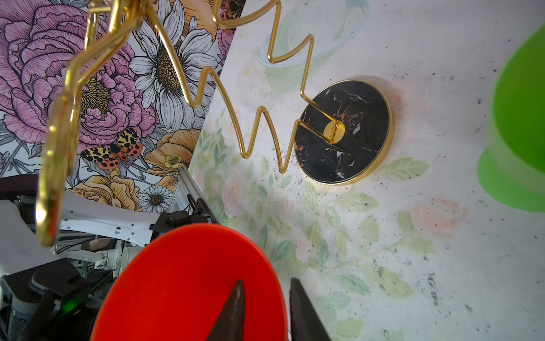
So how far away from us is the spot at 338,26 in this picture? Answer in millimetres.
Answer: It's about 343 millimetres away.
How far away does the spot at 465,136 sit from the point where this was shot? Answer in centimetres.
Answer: That's 21.3 centimetres.
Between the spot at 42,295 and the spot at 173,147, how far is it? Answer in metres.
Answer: Around 0.547 metres.
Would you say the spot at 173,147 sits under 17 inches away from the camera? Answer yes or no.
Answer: no
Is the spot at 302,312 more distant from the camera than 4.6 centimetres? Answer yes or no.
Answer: yes
